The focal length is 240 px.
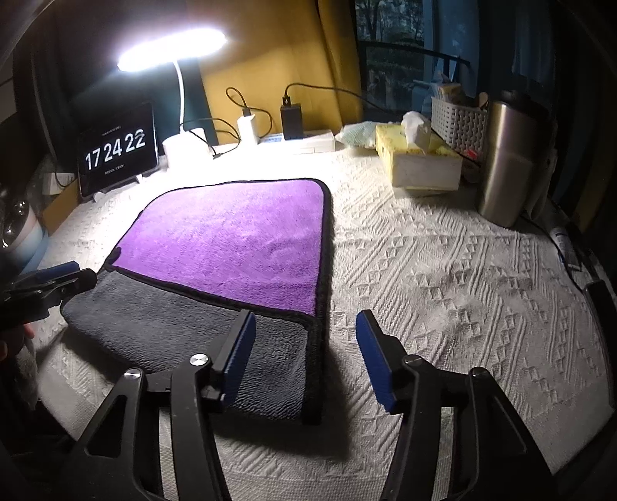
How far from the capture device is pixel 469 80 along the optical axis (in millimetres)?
1305

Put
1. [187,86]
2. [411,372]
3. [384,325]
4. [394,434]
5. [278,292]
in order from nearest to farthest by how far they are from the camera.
1. [411,372]
2. [394,434]
3. [384,325]
4. [278,292]
5. [187,86]

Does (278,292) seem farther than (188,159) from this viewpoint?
No

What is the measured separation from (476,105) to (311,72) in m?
0.324

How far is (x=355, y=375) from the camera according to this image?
5.67 inches

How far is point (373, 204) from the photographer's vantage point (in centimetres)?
28.6

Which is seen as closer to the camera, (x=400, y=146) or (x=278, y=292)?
(x=278, y=292)

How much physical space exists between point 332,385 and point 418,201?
24.5cm

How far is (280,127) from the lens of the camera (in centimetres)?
45.2

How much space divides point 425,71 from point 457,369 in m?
2.697

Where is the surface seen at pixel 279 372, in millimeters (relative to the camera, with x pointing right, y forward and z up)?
(-17, 138, -78)

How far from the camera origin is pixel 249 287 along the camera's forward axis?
20.2 centimetres

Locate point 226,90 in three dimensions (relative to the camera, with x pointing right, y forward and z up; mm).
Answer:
(-160, 381, 326)

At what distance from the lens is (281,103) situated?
412mm

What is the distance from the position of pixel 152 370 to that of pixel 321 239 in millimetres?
196

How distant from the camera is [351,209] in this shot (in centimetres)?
28.1

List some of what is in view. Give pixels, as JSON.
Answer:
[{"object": "lamp", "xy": [174, 46]}]

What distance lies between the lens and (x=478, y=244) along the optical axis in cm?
21.4
